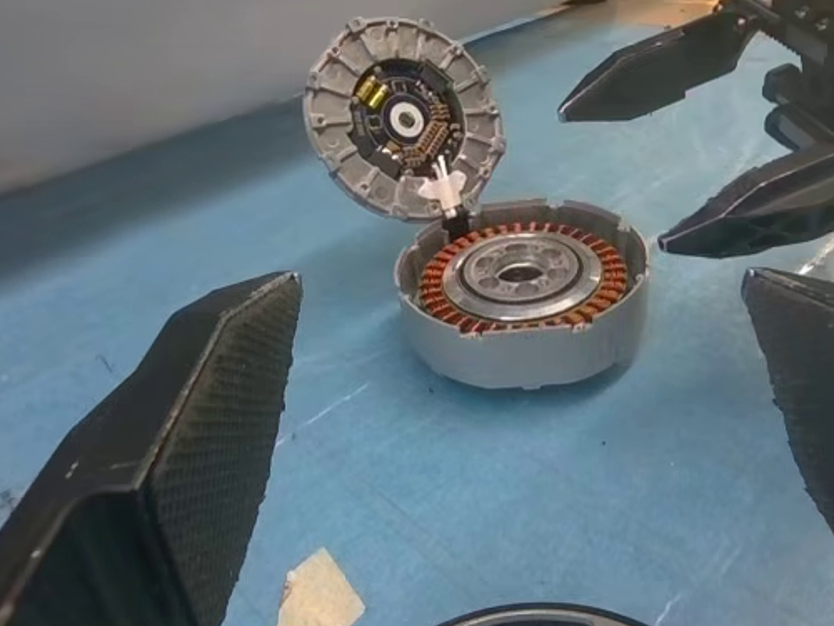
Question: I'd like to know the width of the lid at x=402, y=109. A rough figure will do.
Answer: 0.09m.

